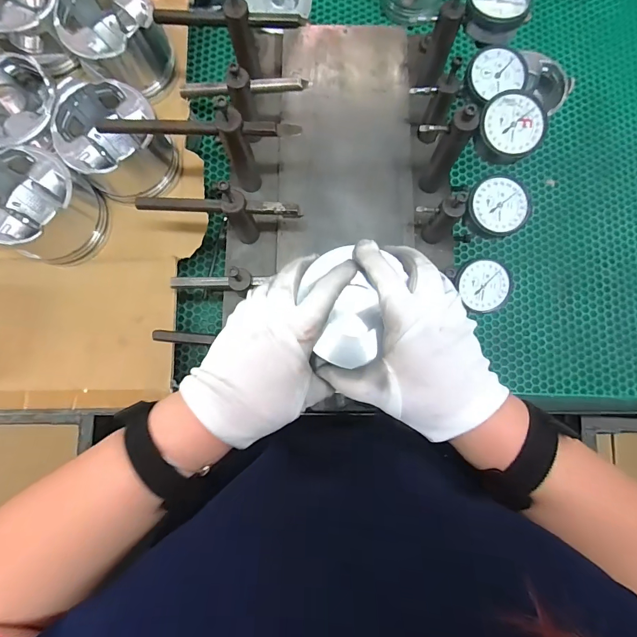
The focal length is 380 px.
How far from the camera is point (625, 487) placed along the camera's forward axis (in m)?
0.26

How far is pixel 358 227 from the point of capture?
40.5 centimetres

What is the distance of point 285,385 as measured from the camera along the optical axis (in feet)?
0.91

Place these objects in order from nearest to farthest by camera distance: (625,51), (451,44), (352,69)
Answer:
(451,44) → (352,69) → (625,51)

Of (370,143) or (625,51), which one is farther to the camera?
(625,51)

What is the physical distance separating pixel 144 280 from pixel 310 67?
1.041ft

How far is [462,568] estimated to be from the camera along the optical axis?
0.18m

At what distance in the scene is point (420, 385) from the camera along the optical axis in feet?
0.87

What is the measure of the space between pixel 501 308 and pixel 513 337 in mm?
44

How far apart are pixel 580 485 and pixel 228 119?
0.38 m

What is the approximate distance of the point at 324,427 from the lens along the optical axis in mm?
311

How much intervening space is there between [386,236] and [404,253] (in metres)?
0.11

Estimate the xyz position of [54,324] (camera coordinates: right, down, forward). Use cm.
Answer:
(-30.2, 0.7, 43.1)

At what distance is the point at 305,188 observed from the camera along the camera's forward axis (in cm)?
42.1

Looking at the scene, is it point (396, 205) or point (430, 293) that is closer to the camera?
point (430, 293)

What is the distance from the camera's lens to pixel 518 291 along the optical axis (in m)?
0.56

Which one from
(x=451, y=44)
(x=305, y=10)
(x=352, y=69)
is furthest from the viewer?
(x=305, y=10)

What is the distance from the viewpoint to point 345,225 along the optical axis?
0.41 meters

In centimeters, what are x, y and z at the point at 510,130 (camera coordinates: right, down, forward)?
(16.2, -15.8, 31.5)

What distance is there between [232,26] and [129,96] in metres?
0.12

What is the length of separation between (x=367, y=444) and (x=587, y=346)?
1.486ft

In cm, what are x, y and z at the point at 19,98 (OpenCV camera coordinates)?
(-33.3, -24.5, 41.5)
